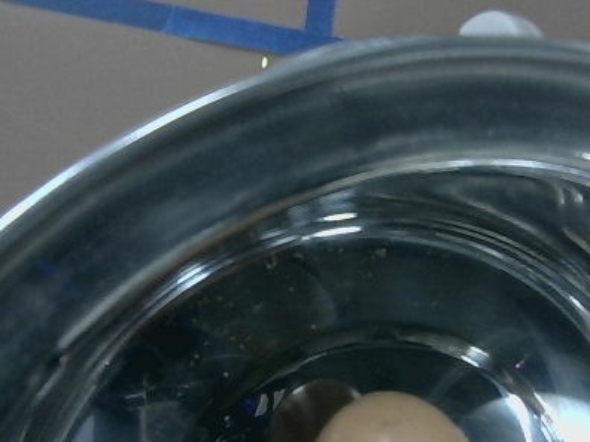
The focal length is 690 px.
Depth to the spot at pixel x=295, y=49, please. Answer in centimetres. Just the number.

24.8

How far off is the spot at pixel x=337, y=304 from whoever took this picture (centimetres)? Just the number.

21.9

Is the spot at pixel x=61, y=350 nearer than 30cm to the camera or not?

Yes

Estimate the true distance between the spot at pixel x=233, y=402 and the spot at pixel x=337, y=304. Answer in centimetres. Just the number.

4.4

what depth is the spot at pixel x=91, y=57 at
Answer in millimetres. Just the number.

235

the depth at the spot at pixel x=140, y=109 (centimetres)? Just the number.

23.7

